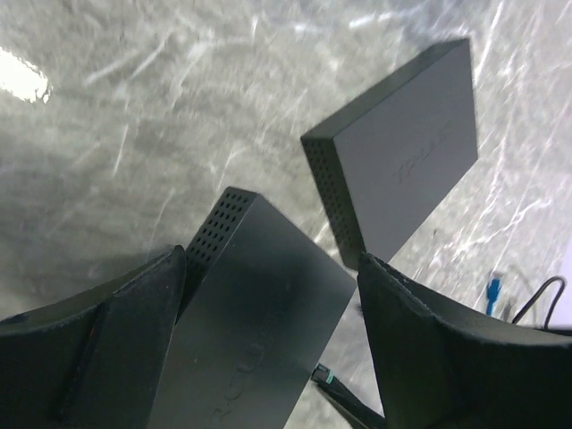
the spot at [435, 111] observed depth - 0.235 m.
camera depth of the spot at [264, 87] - 0.174 m.
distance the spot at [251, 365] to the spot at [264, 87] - 0.137 m.
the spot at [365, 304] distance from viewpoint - 0.138 m.
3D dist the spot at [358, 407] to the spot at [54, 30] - 0.215 m.
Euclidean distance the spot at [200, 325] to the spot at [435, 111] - 0.201 m.
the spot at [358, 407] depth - 0.187 m.
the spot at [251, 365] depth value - 0.169 m.
